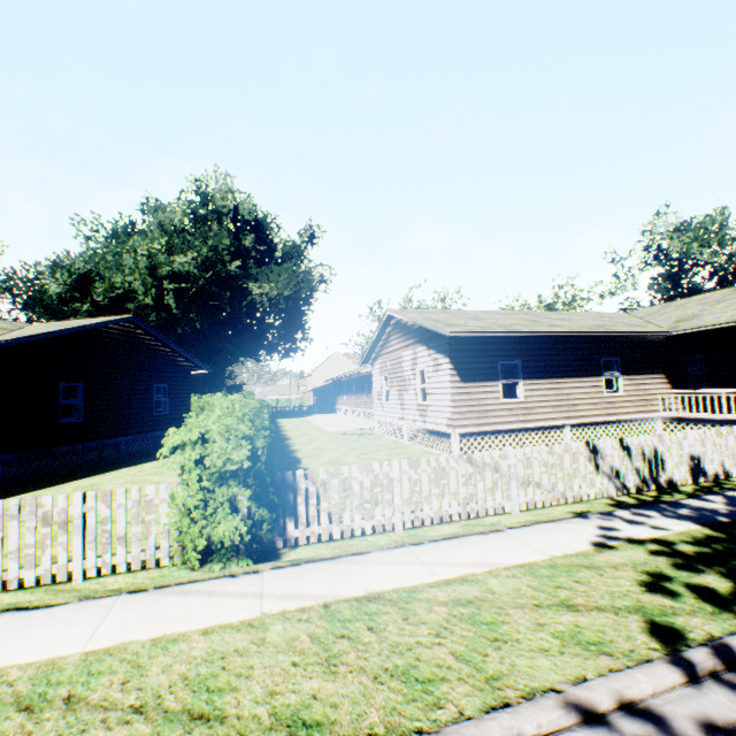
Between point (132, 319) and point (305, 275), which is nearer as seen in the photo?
point (132, 319)

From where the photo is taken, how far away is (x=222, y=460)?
527cm

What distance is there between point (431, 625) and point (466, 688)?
0.85 meters

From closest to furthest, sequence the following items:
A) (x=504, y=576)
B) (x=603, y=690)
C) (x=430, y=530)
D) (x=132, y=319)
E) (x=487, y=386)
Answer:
(x=603, y=690)
(x=504, y=576)
(x=430, y=530)
(x=487, y=386)
(x=132, y=319)

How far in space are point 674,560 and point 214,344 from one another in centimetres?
4456

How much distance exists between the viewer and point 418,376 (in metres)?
16.5

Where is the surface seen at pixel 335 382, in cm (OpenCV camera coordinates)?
(-446, 195, 5003)

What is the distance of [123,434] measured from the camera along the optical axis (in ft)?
56.2

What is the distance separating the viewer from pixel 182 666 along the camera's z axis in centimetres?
344

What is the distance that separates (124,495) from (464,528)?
18.7 ft

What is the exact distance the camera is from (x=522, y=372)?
47.6 ft

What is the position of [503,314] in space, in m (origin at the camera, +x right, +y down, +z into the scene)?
(6.83, -2.70, 18.61)

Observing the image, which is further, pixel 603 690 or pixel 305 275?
pixel 305 275

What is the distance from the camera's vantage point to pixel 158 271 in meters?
34.0

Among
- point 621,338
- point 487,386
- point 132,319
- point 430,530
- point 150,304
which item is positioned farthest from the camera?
point 150,304

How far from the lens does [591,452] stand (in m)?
8.06

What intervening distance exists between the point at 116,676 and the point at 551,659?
3.94m

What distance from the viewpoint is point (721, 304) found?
51.6 ft

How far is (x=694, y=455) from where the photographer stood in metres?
8.82

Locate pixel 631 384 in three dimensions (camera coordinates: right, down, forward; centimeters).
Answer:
(1143, 72, 1594)

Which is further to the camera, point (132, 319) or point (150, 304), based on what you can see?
point (150, 304)

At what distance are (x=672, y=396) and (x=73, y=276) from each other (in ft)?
145

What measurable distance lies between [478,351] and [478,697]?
39.5 feet
